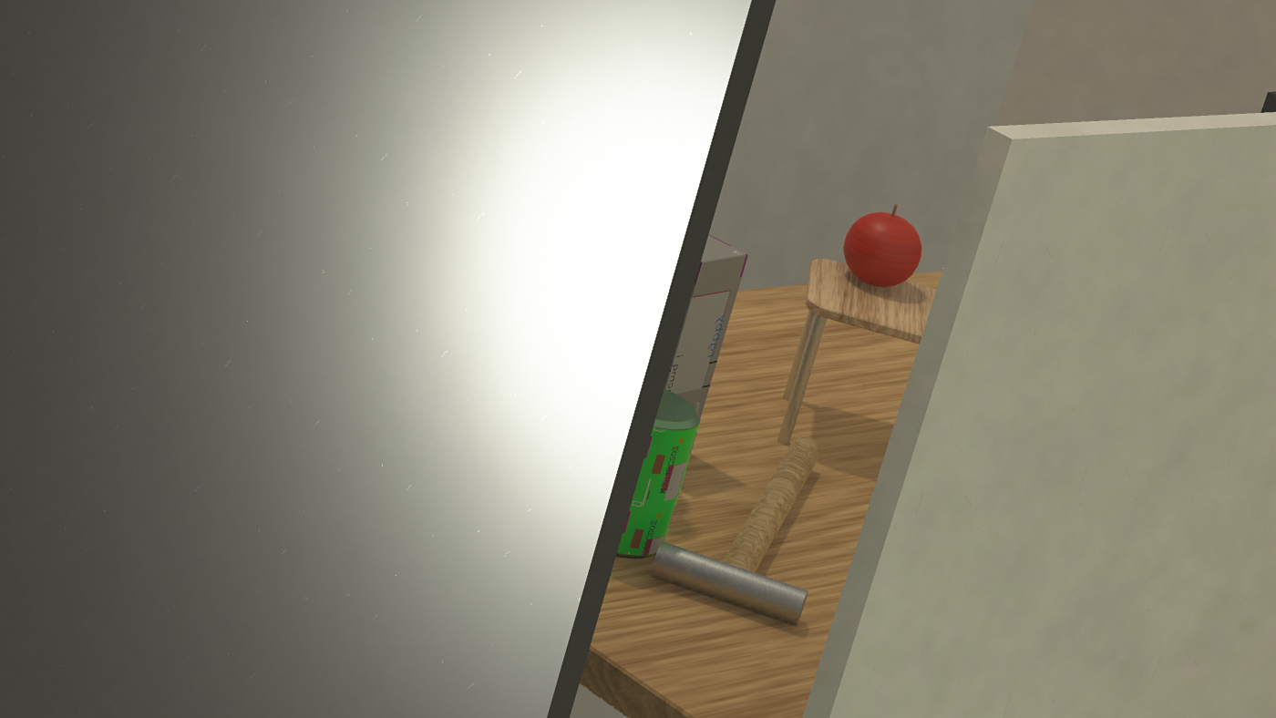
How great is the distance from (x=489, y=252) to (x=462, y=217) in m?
0.030

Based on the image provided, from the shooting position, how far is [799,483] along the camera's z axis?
2.772 m

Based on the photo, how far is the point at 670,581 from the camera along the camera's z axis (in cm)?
257.3

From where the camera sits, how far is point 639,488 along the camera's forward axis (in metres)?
2.577

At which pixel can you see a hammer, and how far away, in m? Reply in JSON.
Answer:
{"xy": [748, 548], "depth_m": 2.610}

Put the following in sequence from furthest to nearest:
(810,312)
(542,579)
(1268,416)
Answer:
(810,312), (1268,416), (542,579)

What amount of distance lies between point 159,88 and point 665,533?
554mm

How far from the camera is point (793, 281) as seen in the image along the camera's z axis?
12.662ft

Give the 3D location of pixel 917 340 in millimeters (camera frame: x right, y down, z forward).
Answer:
(220, -15, 2849)

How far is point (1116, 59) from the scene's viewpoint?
5771mm

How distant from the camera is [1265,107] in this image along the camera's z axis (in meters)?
3.729

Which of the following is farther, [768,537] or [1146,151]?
[768,537]

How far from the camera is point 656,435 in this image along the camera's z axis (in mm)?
2563

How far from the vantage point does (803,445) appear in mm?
2834

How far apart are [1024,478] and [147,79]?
24.29 inches

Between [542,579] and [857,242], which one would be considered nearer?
[542,579]

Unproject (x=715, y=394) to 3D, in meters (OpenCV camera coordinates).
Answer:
(0.064, 0.029, 2.962)

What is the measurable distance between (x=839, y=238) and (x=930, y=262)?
0.582 ft
